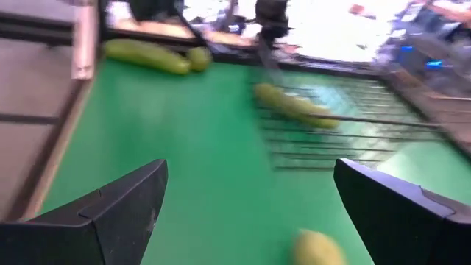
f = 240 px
Any idea how wide the cucumber at <143, 54> is? A rough figure will do.
=> about 2 in
If you measured the cucumber at <143, 54> with a tape, what would you get along its longest side? A rough figure will do.
=> about 6 in
Report the depth value at the cucumber at <143, 54>. A rough figure will do.
=> about 18 in
